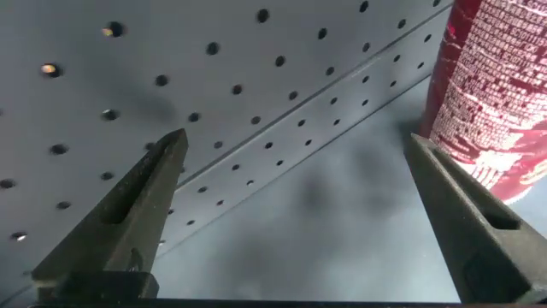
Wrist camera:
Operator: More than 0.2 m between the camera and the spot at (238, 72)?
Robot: Nope
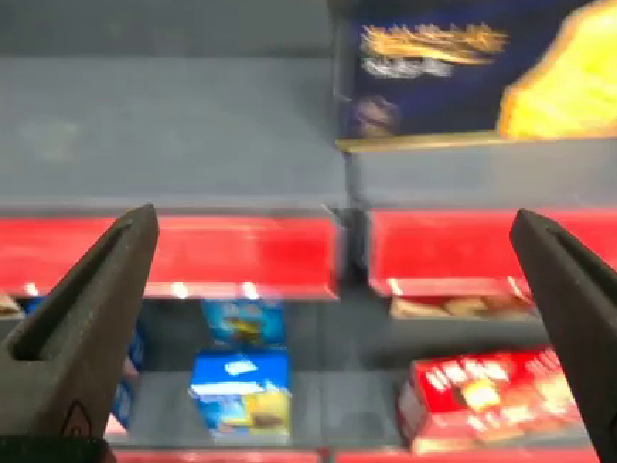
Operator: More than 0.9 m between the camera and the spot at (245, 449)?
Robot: Nope
